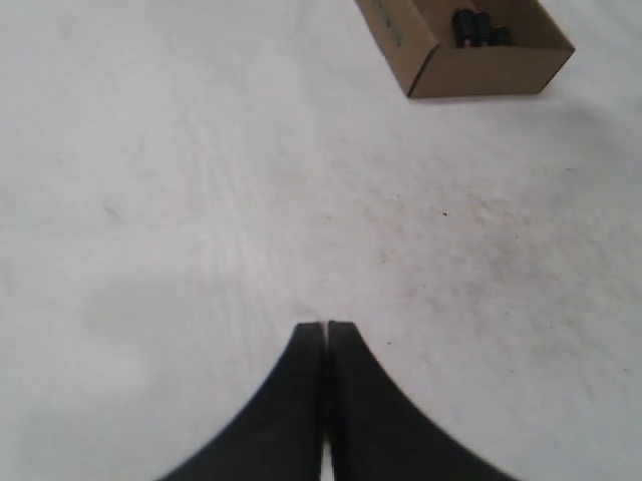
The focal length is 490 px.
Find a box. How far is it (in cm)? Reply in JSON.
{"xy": [480, 70], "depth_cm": 39.6}
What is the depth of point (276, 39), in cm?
38.9
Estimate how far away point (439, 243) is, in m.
0.324
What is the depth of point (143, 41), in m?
0.347
